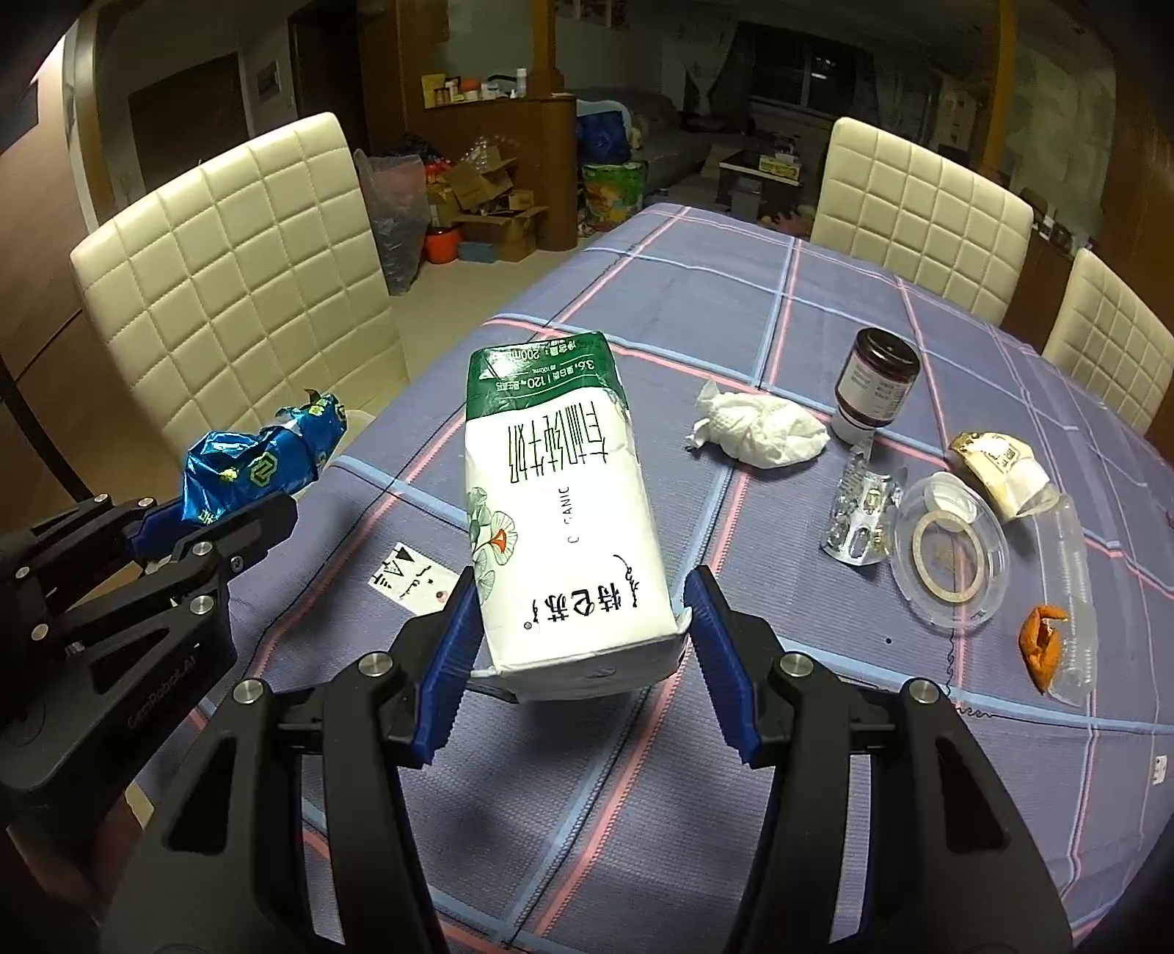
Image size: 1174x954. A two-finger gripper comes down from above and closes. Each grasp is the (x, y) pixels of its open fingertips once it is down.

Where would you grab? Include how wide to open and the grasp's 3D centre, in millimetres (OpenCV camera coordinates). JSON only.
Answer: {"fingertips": [[817, 388], [930, 418]], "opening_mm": 83, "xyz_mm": [169, -39, 221]}

